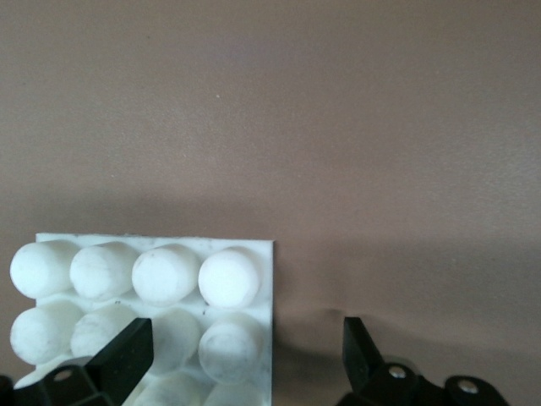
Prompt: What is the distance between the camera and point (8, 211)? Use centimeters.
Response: 17.9 cm.

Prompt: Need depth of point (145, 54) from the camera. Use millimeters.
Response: 165 mm.

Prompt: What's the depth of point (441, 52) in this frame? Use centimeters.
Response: 14.4 cm.

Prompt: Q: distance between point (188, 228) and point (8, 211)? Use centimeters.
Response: 10.5 cm.

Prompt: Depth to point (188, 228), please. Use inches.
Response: 6.5 in.

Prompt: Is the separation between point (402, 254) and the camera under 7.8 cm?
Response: No.

